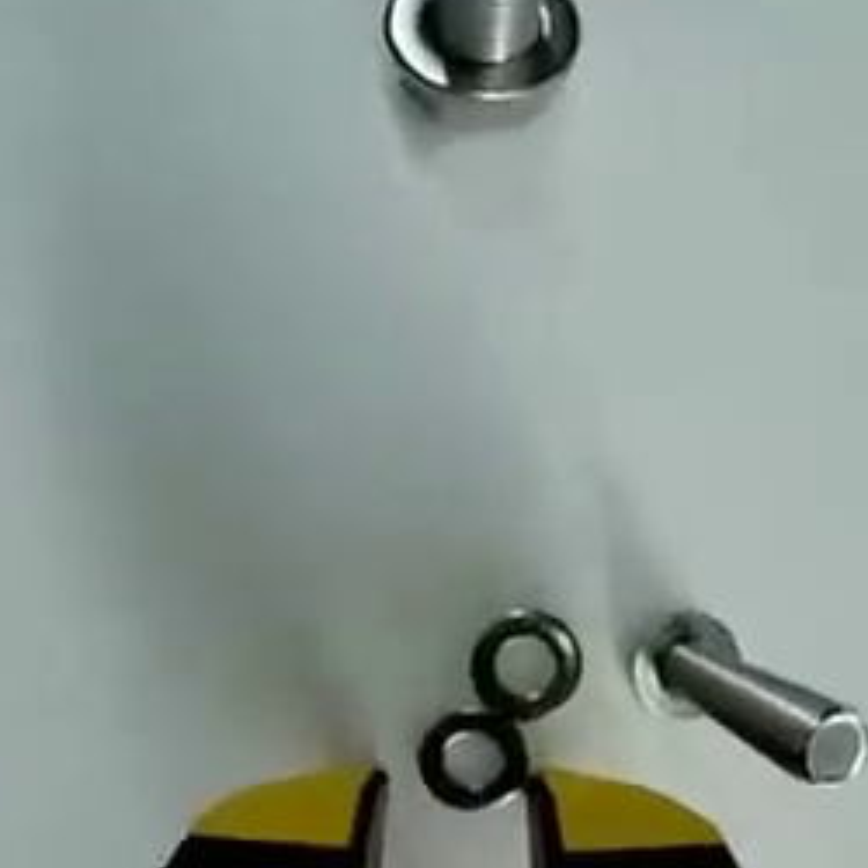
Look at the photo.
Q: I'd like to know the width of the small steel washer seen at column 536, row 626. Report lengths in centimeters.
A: I'd put it at 1.9 cm.
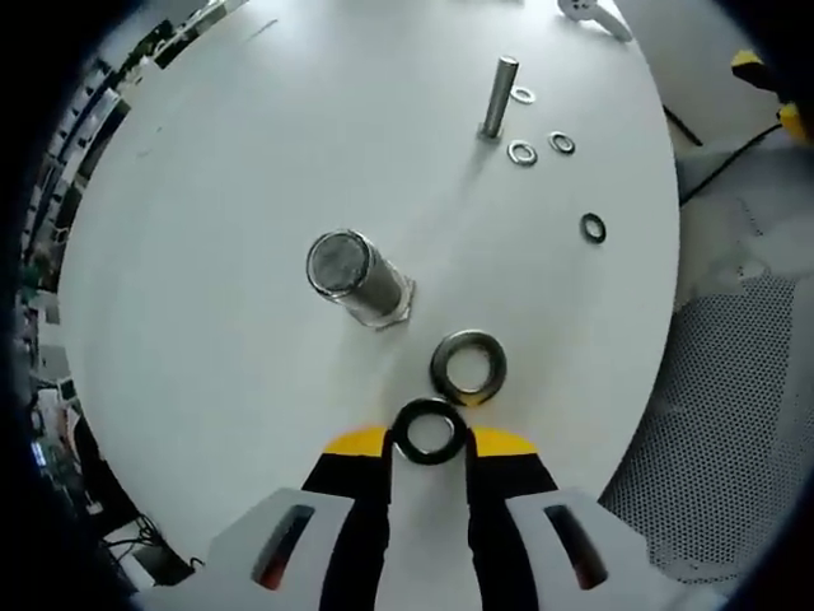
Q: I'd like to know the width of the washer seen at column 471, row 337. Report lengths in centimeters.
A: I'd put it at 3.6 cm.
